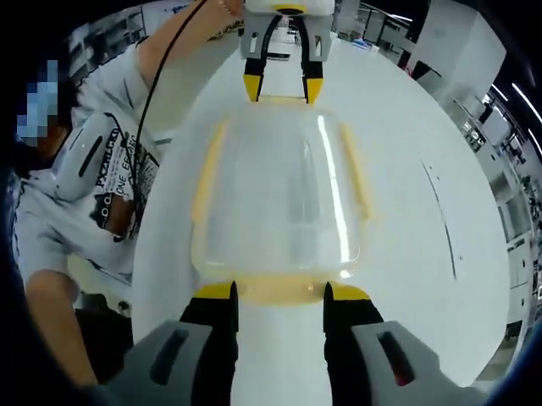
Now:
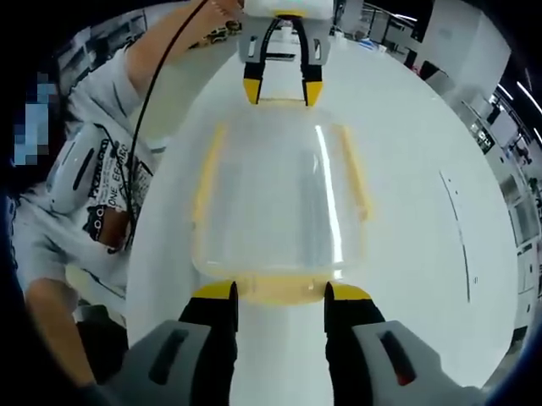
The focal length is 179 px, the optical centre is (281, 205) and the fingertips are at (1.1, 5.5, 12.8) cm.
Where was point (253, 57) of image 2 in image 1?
[254, 53]
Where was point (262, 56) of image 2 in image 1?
[263, 52]
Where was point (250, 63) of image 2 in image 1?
[251, 58]
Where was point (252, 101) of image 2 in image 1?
[253, 99]
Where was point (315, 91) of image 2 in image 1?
[315, 88]
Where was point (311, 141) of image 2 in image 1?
[311, 139]
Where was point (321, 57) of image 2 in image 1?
[322, 54]
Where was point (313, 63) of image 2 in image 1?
[314, 60]
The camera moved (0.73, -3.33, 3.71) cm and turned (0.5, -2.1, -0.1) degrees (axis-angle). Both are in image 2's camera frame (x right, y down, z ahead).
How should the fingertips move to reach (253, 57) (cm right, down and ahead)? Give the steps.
Match in image 1: (254, 53)
Lens distortion: too large to triangulate
Estimated depth ≈ 14.4 cm
Right of the camera ≈ -3.0 cm
Down from the camera ≈ -16.3 cm
From the fingertips = (right, down, depth) - fingertips = (-3.0, -16.3, 14.4) - (1.1, 5.5, 12.8) = (-4.1, -21.8, 1.6) cm
Between the fingers? no
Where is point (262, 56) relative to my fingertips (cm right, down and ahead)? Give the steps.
Match in image 1: (263, 52)
Lens distortion: too large to triangulate
Estimated depth ≈ 14.4 cm
Right of the camera ≈ -2.0 cm
Down from the camera ≈ -16.4 cm
From the fingertips = (right, down, depth) - fingertips = (-2.0, -16.4, 14.4) - (1.1, 5.5, 12.8) = (-3.1, -21.9, 1.6) cm
Between the fingers? no
